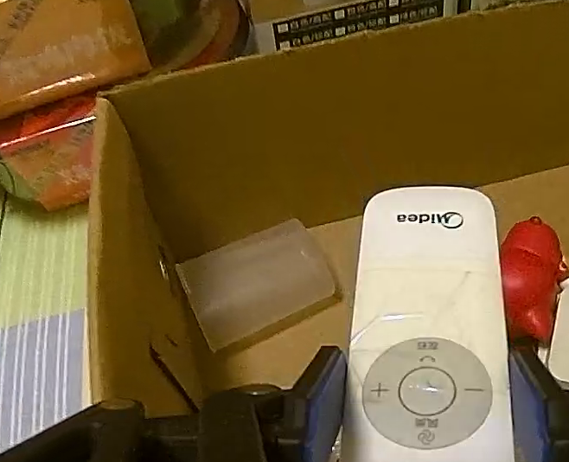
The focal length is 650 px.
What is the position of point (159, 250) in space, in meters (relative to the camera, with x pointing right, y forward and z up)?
(-0.064, 0.324, -0.010)

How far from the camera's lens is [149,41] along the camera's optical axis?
327 millimetres

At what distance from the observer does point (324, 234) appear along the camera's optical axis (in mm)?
366

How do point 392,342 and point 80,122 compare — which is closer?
point 392,342

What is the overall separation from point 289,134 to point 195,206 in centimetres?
6.4

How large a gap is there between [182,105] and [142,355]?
0.12 m

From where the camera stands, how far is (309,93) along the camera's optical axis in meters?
0.29

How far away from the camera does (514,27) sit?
0.28 metres

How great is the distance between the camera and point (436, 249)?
17.2 cm

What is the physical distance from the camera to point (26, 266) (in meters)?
0.39

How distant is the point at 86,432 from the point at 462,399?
3.41 inches

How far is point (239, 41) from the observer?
0.37 meters

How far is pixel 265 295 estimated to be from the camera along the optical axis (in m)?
0.33

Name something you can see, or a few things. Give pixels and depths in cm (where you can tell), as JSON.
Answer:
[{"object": "open cardboard box", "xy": [412, 73], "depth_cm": 29.3}, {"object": "clear case", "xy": [256, 285]}, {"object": "white Midea remote", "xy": [425, 341], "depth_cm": 15.3}]

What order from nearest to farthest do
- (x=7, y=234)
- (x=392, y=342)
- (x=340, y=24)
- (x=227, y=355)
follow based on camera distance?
1. (x=392, y=342)
2. (x=227, y=355)
3. (x=340, y=24)
4. (x=7, y=234)

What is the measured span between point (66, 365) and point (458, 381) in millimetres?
264

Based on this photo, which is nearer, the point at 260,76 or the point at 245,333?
the point at 260,76

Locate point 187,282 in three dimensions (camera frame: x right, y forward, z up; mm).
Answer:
(-51, 329, -26)
